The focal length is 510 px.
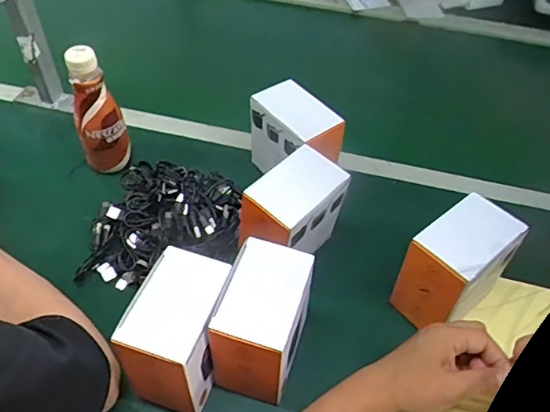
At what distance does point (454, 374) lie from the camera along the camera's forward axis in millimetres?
420

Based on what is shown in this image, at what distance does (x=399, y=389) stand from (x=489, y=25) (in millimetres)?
815

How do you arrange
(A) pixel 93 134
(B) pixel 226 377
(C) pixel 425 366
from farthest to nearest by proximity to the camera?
(A) pixel 93 134
(B) pixel 226 377
(C) pixel 425 366

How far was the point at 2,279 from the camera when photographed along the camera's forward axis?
49.7cm

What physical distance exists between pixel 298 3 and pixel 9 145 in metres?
0.62

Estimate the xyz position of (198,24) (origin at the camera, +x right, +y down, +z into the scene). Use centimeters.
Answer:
(-17.1, -40.3, 113.0)

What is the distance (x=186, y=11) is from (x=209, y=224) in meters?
0.70

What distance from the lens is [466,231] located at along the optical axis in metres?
0.48

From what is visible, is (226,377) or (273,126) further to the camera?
(273,126)

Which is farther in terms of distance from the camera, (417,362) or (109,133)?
(109,133)

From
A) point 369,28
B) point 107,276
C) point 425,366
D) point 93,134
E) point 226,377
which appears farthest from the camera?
point 369,28

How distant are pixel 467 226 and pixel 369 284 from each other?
0.422 ft

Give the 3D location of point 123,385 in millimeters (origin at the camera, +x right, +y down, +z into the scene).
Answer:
(-140, 166, 470)

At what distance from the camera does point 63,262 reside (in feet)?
1.93

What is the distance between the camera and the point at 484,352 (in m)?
0.44

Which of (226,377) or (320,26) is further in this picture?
(320,26)

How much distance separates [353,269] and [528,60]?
722 millimetres

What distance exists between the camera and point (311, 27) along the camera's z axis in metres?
1.07

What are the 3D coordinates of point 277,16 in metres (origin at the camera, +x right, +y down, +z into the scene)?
(0.006, -0.394, 1.057)

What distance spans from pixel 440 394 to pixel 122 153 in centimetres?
46.7

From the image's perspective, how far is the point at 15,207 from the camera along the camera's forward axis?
0.64 metres

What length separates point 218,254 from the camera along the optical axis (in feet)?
1.85

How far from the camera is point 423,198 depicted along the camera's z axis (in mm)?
657
